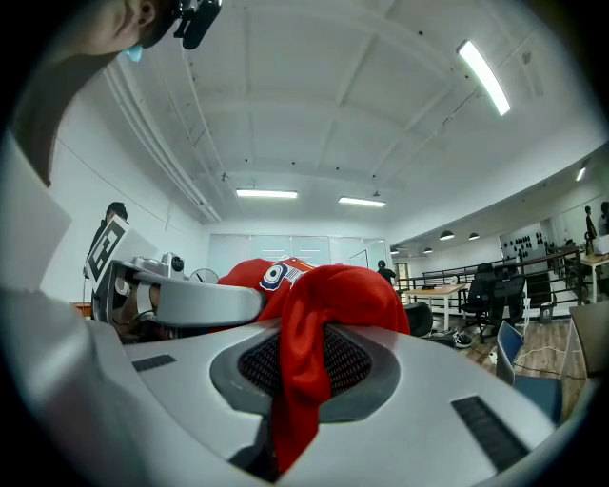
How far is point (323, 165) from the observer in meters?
3.257

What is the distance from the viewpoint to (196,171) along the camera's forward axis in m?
2.903

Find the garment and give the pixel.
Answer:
[320,313]

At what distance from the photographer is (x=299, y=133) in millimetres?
2438

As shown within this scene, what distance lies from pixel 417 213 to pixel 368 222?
5.248 feet

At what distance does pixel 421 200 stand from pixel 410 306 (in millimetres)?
4398

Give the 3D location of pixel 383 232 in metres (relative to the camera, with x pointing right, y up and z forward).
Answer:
(2.747, 0.389, 4.746)

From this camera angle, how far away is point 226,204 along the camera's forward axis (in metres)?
3.908

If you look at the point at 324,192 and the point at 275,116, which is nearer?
the point at 275,116

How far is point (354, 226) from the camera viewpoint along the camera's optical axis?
457.9cm

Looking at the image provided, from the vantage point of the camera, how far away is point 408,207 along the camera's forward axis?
12.508 ft

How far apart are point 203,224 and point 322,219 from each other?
3601mm

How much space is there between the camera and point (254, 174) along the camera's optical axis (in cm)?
327.5

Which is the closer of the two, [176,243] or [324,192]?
[176,243]

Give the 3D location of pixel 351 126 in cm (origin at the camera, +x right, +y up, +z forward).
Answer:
(86.5, 225.1, 225.8)

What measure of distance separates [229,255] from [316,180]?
3.059 m

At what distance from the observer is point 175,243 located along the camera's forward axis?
2.550 m

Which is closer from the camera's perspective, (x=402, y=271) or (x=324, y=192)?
(x=324, y=192)
